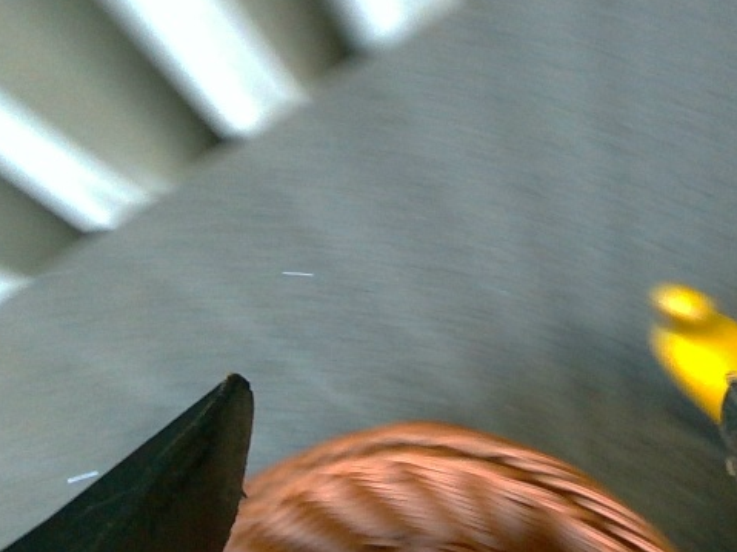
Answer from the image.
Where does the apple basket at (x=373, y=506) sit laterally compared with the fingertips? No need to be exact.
left: 3 cm
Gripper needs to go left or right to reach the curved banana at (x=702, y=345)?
right
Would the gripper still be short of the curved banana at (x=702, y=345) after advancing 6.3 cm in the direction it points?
yep
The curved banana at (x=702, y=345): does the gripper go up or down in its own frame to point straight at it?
down
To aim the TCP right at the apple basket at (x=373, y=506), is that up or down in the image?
down
